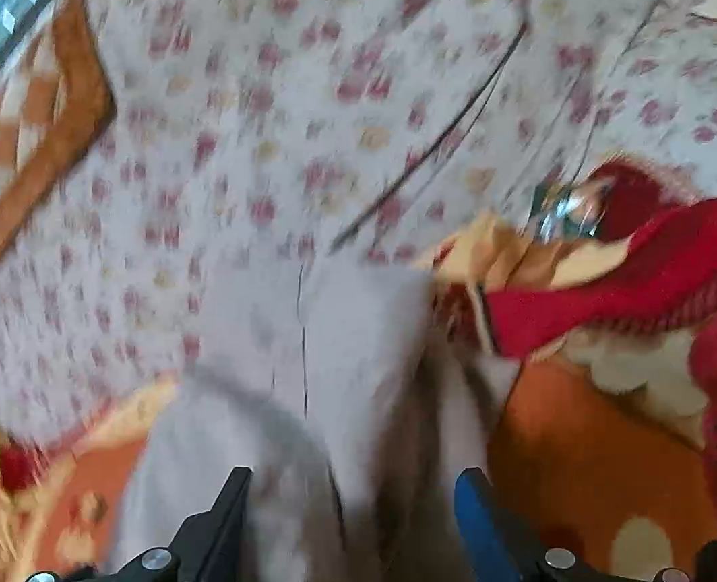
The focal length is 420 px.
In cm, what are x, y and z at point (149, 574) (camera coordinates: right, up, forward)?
(-4.0, -5.2, 5.8)

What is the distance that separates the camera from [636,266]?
0.212 metres

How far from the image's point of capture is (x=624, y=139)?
264mm

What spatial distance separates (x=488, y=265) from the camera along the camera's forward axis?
289 mm

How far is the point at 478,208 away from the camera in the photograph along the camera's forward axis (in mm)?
349

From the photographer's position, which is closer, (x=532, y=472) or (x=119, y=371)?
(x=532, y=472)

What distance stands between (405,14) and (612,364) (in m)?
0.352

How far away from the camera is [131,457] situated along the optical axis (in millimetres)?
383

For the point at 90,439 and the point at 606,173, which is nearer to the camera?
the point at 606,173

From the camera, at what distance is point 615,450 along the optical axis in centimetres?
15.8

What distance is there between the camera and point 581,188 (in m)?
0.282

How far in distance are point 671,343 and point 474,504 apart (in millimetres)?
165

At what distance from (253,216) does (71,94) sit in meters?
0.295

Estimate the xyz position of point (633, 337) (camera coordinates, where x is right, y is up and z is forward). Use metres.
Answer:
(0.154, -0.019, 0.196)

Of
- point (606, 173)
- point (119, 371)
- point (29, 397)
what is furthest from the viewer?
point (29, 397)

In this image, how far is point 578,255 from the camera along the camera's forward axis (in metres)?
0.252

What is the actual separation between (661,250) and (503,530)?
0.678 ft

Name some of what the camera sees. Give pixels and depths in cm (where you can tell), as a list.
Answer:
- floral sheet (246, 129): 38.6 cm
- garment (346, 365)
- orange checked cushion (30, 122)
